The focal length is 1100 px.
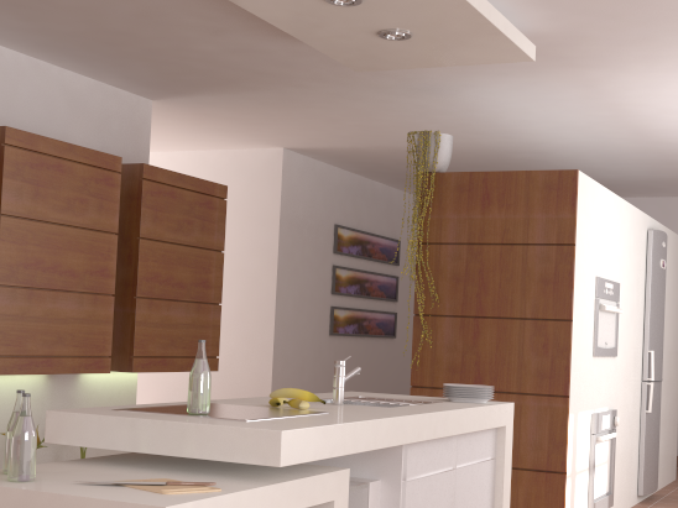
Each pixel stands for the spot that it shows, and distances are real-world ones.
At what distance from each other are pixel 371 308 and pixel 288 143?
2.26 meters

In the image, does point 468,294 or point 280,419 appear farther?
point 468,294

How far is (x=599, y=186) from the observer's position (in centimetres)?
622

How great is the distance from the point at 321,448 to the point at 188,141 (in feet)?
18.4

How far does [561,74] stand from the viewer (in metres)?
5.80

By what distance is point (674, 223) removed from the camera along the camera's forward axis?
1012 centimetres

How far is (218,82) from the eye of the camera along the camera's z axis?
21.1 ft

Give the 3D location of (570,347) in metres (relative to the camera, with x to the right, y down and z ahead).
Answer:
(1.22, 0.49, 5.70)

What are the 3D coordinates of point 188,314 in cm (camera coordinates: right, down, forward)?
(-92, 37, 676)

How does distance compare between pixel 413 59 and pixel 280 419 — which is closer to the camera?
pixel 280 419

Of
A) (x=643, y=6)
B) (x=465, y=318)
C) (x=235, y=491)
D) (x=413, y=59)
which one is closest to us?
(x=235, y=491)

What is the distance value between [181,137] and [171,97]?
57.5 inches

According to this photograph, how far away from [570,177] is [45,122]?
289cm

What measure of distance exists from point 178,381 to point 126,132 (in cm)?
266

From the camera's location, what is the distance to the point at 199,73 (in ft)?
20.5

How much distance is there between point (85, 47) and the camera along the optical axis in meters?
5.79

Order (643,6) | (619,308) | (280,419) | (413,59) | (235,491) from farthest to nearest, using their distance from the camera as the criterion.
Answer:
(619,308) → (413,59) → (643,6) → (280,419) → (235,491)

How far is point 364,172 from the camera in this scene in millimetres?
9619

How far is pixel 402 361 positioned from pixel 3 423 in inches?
214

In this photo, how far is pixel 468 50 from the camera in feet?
16.0

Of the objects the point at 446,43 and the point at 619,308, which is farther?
the point at 619,308

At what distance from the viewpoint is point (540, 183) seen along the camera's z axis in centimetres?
585

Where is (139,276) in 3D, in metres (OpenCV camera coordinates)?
(-1.14, 0.13, 6.31)
